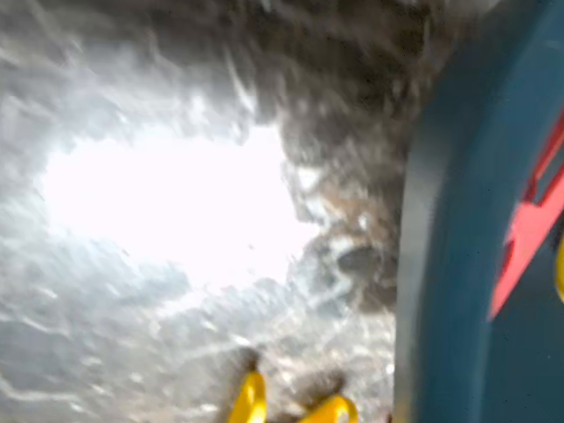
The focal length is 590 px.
- Work out which of the surface at (219, 200) and the surface at (331, 396) is closer to the camera.
- the surface at (219, 200)
- Report the depth value at the surface at (135, 412). Use centimetres.
- 15.6 centimeters
- how far is the surface at (181, 358) from the surface at (111, 27) in real life
Use centimetres.
- 7.5 centimeters
- How far would I have to move to get from the surface at (135, 412) to the surface at (219, 200) in a straight line (centimetres)?
- 5.9 centimeters
- At what distance from the camera does the surface at (181, 358) appear (centimetres)?
- 14.9 centimeters
- So how far away from us is the surface at (366, 336) in this picture (centimetres)?
- 15.6 centimeters
- Would you say the surface at (163, 287) lies more than 30 centimeters from where the camera is?
- no
